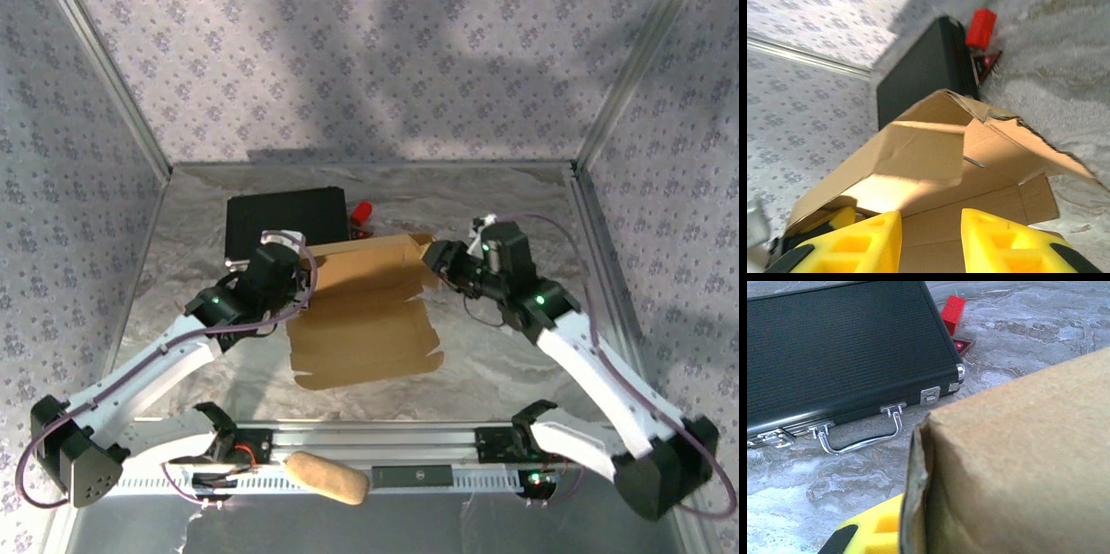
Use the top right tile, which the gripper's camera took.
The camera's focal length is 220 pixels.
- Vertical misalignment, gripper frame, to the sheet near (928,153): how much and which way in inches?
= up by 0.4
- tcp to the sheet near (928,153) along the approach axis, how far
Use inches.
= 1.5
